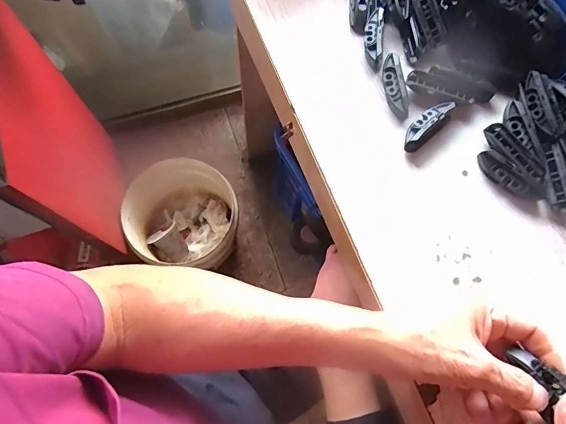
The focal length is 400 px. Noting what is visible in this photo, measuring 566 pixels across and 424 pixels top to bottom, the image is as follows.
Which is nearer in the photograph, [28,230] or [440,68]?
[440,68]

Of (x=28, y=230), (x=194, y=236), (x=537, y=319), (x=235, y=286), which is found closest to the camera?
(x=235, y=286)

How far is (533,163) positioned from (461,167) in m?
0.067

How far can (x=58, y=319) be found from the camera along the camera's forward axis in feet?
0.866

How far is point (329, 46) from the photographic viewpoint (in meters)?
0.462

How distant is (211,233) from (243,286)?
775 millimetres

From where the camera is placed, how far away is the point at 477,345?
27.4 centimetres

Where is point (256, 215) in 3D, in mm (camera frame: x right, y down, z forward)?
(-81, 11, 1190)

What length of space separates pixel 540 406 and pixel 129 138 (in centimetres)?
123.9

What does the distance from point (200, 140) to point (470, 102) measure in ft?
3.131

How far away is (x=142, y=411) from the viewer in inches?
12.31

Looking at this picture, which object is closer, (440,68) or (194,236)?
(440,68)

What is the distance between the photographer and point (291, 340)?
305 millimetres

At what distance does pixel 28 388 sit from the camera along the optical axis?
222mm

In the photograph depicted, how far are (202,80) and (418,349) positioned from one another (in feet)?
4.166

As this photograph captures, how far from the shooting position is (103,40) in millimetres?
1224

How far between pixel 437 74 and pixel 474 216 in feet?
0.514

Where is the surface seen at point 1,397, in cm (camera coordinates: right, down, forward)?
(-14.4, 9.5, 20.3)

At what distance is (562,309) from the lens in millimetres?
368

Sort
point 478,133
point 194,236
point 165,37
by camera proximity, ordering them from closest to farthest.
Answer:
point 478,133
point 194,236
point 165,37

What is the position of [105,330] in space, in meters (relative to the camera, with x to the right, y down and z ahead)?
(-0.135, 0.090, 0.301)

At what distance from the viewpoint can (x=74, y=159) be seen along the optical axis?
92.3 cm

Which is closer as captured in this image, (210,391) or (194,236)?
(210,391)
